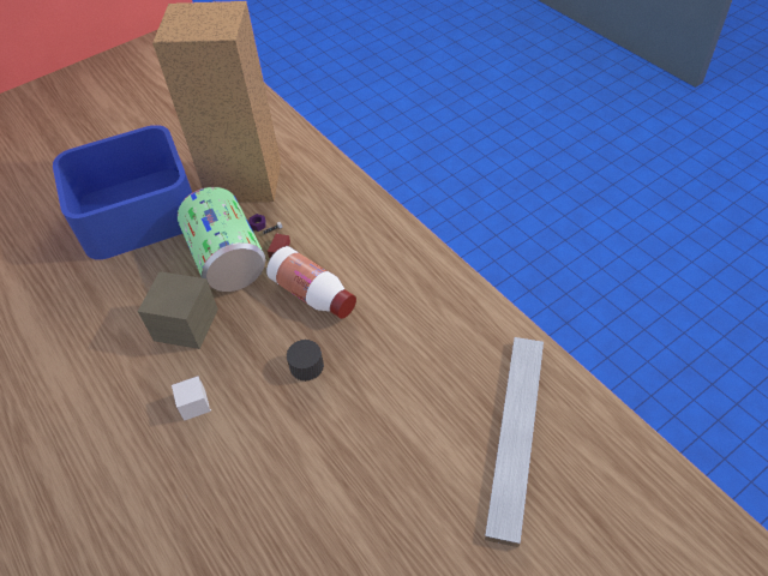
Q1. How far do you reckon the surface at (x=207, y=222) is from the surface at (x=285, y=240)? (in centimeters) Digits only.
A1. 10.0

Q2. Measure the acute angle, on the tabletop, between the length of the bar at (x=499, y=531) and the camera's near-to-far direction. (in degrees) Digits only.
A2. 17

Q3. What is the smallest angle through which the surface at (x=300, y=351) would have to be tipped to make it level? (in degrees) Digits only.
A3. 0

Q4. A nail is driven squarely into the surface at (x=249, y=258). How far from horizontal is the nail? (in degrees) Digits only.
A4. 0

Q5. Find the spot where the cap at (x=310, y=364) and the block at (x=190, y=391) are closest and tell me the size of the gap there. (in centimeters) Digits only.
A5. 9.0

